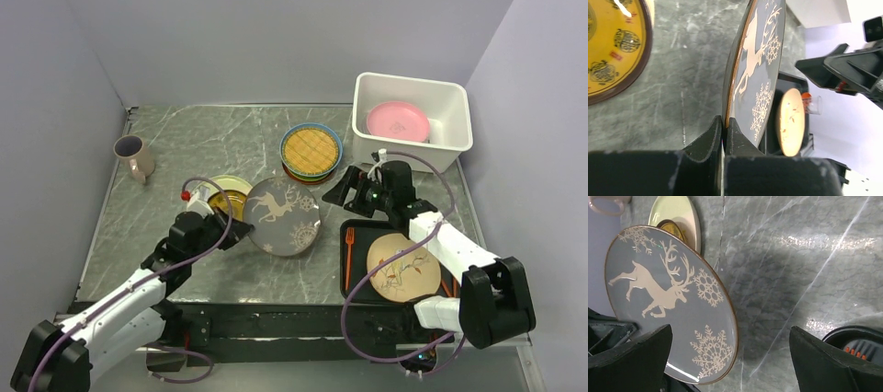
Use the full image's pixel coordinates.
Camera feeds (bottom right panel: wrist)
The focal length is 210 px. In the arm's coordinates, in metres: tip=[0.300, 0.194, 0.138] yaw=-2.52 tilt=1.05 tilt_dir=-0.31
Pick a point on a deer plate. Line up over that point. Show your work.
Deer plate: at (670, 300)
Where the gripper would land: (812, 312)
Offset right in the image ~ -0.135 m
Offset up in the image ~ 0.012 m
Image right, in the arm's axes = (cos(yaw), sin(yaw)) = (cos(-2.52), sin(-2.52)) = (-0.813, -0.582)
Image up, in the arm's axes = (-sin(yaw), cos(yaw)) = (0.582, -0.813)
Move = offset right * image right + offset up * image up = -0.135 * (-0.813, -0.582) + 0.012 * (0.582, -0.813) = (0.117, 0.069) m
Target = tip + move = (0.300, 0.194) + (0.117, 0.069) = (0.417, 0.263) m
Length of the move = sqrt(0.117**2 + 0.069**2) = 0.136 m
Lined up before moving (within 0.02 m)? 0.136 >= 0.02, so no
